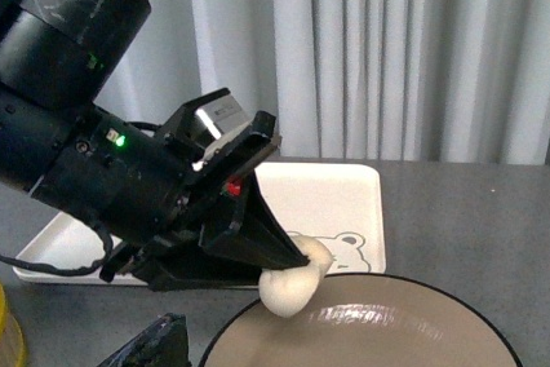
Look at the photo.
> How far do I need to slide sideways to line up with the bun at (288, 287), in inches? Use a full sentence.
The lateral move that lines the hand up with the bun at (288, 287) is 1.8 inches left.
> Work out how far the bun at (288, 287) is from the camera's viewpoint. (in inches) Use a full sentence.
The depth of the bun at (288, 287) is 13.7 inches.
